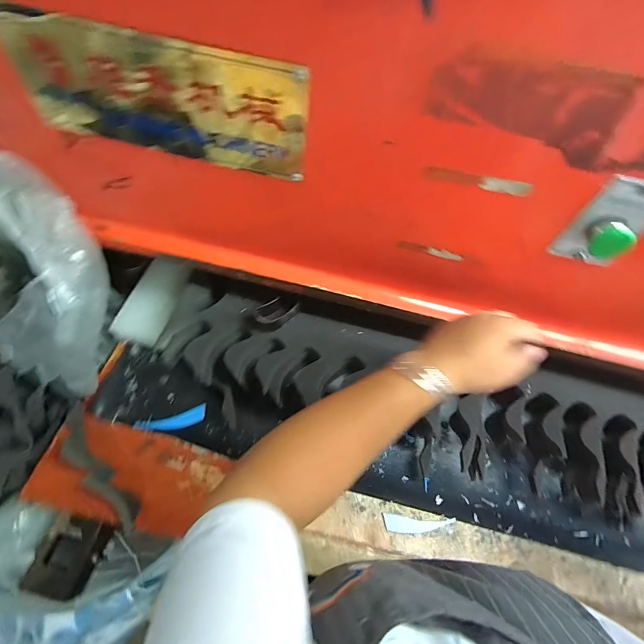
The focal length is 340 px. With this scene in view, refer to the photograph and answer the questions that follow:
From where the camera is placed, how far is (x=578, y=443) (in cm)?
46.3

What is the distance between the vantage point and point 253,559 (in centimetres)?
21.9

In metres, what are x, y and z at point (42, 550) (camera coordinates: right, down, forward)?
(-0.356, 0.291, 0.430)

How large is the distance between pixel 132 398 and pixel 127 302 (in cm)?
15.5

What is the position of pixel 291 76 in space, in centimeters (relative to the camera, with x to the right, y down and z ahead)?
(-2.5, -19.7, 27.2)

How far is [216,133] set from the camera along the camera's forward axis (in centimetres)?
32.9

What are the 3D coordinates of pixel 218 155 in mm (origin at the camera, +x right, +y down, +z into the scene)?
(-109, -174, 352)

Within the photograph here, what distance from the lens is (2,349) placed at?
413 mm

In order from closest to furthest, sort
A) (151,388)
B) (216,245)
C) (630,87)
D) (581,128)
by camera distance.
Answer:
(630,87), (581,128), (216,245), (151,388)

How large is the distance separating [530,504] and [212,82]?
651 millimetres

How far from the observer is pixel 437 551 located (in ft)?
1.45

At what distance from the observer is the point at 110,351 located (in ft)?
1.89

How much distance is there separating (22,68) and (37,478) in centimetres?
46.1

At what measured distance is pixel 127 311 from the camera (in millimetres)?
554

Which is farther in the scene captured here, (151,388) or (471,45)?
(151,388)

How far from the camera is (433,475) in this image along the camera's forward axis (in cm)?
50.3

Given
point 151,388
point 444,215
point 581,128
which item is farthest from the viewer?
point 151,388

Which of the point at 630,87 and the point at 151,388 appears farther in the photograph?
the point at 151,388

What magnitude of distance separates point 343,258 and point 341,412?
8.17 inches

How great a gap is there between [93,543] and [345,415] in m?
0.39

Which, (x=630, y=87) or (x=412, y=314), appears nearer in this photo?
(x=630, y=87)

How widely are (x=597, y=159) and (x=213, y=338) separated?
0.47m

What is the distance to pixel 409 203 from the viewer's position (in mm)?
353
